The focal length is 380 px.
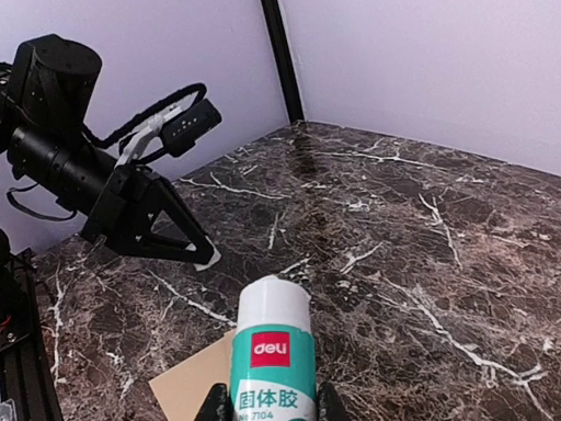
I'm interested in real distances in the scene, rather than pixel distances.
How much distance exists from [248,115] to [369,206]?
491 mm

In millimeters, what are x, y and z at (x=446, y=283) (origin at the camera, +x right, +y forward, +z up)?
(175, 365, -77)

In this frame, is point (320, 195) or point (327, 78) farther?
point (327, 78)

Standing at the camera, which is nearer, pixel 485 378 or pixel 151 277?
pixel 485 378

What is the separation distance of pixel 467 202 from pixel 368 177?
6.74 inches

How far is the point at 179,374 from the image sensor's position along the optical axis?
0.335 meters

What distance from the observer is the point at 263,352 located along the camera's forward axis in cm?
8.8

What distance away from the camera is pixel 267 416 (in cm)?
7.5

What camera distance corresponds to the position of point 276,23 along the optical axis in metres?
0.853

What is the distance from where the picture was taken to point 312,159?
705 millimetres

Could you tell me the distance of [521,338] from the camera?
0.921 feet

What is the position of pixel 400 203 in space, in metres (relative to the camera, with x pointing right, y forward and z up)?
(0.170, 0.515, 0.010)

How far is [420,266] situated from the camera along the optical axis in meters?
0.396

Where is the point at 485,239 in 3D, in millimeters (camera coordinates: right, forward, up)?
(246, 404, -35)

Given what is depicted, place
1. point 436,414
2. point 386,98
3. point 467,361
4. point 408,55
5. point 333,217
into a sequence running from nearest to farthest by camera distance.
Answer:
1. point 436,414
2. point 467,361
3. point 333,217
4. point 408,55
5. point 386,98

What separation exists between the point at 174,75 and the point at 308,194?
0.417 metres

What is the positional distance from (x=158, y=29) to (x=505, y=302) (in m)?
0.773

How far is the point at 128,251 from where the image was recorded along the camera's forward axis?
285mm

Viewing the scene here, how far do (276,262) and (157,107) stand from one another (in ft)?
0.808

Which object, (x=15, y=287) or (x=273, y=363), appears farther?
(x=15, y=287)

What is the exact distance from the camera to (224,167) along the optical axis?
0.768m

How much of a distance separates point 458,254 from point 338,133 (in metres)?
0.461

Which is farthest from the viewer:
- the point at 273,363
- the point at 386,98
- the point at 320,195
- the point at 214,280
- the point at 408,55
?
the point at 386,98
